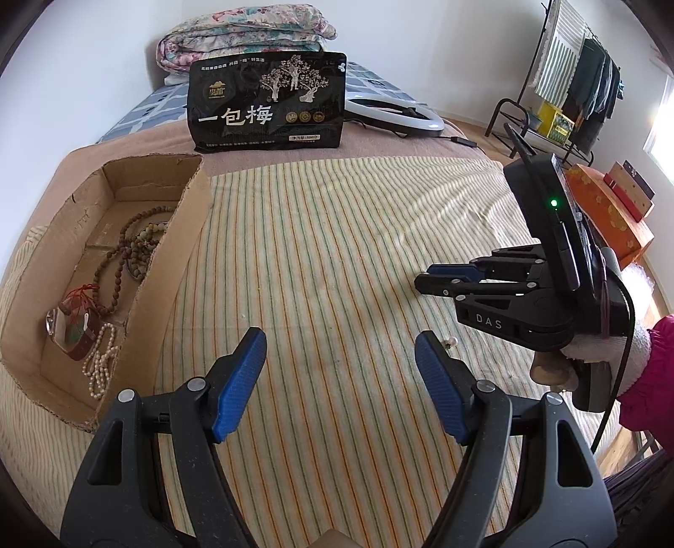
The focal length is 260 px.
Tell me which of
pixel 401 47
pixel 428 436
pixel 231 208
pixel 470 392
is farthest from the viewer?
pixel 401 47

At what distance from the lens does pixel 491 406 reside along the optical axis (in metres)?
0.061

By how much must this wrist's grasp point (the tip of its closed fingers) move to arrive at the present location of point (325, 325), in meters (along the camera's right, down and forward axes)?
(-0.009, 0.011, 0.064)

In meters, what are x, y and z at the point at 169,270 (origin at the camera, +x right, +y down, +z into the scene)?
(-0.128, 0.004, 0.168)

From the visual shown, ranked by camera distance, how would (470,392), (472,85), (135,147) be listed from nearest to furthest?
(470,392) < (135,147) < (472,85)

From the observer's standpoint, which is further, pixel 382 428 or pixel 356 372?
pixel 356 372

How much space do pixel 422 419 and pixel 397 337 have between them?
69 millimetres

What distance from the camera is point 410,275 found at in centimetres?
23.7

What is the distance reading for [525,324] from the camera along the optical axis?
11.4 centimetres

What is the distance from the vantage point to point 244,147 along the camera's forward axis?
0.345 metres

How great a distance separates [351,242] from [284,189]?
0.107 m

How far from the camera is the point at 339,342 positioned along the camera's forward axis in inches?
7.39

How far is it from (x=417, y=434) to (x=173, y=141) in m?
0.535

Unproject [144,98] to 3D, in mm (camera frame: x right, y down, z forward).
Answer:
(-759, -659, 640)

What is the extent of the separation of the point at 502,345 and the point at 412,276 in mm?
112

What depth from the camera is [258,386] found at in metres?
0.159

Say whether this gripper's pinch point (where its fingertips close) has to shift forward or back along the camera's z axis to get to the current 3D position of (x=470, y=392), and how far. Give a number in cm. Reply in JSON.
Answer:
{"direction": "back", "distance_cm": 6.1}

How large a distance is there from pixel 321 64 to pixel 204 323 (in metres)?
0.358

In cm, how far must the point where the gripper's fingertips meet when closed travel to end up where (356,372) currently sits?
6.3

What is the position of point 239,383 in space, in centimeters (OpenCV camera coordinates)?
(-3.5, 4.2, 8.1)

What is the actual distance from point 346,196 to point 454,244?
134 millimetres

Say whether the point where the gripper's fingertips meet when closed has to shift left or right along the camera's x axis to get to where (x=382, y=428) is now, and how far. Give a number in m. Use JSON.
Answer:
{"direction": "right", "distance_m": 0.031}

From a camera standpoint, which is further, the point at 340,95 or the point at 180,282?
the point at 340,95

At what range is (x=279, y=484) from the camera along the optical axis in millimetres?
120

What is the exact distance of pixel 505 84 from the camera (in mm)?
1380

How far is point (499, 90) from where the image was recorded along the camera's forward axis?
4.695ft

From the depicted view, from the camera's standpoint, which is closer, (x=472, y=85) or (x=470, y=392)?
(x=470, y=392)
